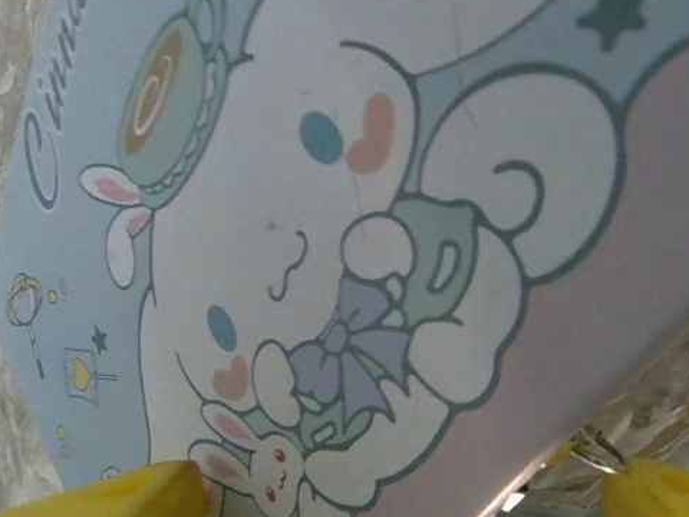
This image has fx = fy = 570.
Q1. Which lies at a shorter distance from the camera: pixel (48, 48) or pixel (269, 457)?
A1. pixel (269, 457)

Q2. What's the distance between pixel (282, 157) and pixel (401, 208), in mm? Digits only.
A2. 20

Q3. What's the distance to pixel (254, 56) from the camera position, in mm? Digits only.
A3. 77

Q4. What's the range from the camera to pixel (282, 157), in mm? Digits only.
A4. 77

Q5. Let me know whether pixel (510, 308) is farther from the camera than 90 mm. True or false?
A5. False

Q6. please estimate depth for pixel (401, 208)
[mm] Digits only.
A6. 66

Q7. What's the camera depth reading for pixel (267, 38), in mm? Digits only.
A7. 75

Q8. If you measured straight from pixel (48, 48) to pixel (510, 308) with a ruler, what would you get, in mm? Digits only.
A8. 103

